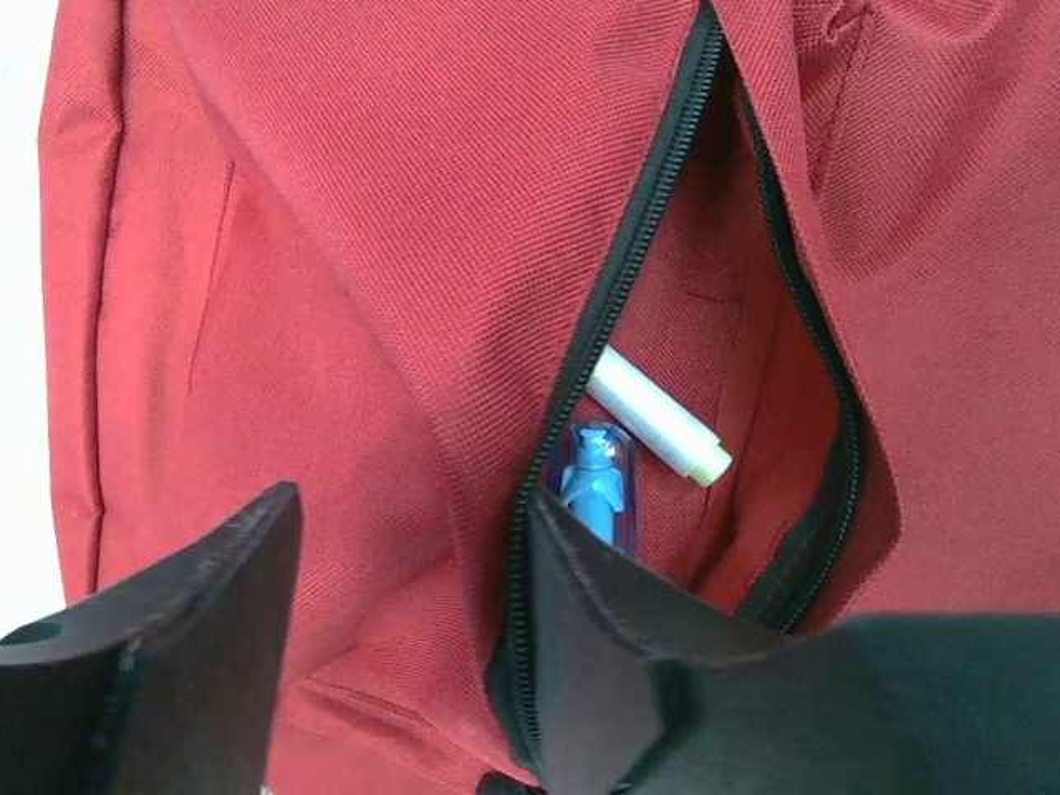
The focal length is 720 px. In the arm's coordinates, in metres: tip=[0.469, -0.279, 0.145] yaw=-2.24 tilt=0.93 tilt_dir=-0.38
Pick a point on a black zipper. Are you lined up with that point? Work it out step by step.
Black zipper: pixel (701, 57)
Going straight down, the gripper lands at: (430, 489)
Gap right in the picture ~ 0.058 m
Gap up in the picture ~ 0.086 m
Picture right, in the arm's axes = (cos(yaw), sin(yaw)) = (cos(-2.24), sin(-2.24)) = (-0.620, -0.784)
Picture up, in the arm's axes = (-sin(yaw), cos(yaw)) = (0.784, -0.620)
Move = gap right * picture right + gap up * picture up = 0.058 * (-0.620, -0.784) + 0.086 * (0.784, -0.620) = (0.031, -0.099) m
New position = tip + move = (0.469, -0.279) + (0.031, -0.099) = (0.500, -0.378) m
Length of the move = sqrt(0.031**2 + (-0.099)**2) = 0.104 m
Lined up (within 0.02 m)? 0.104 >= 0.02, so no
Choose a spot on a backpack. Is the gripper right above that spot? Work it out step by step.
Backpack: pixel (385, 199)
Going straight down, the gripper lands at: (430, 489)
Gap right in the picture ~ 0.000 m
Gap up in the picture ~ 0.059 m
Picture right, in the arm's axes = (cos(yaw), sin(yaw)) = (cos(-2.24), sin(-2.24)) = (-0.620, -0.784)
Picture up, in the arm's axes = (-sin(yaw), cos(yaw)) = (0.784, -0.620)
Move = gap right * picture right + gap up * picture up = 0.000 * (-0.620, -0.784) + 0.059 * (0.784, -0.620) = (0.046, -0.037) m
New position = tip + move = (0.469, -0.279) + (0.046, -0.037) = (0.515, -0.316) m
Length of the move = sqrt(0.046**2 + (-0.037)**2) = 0.059 m
Lined up (within 0.02 m)? 0.059 >= 0.02, so no
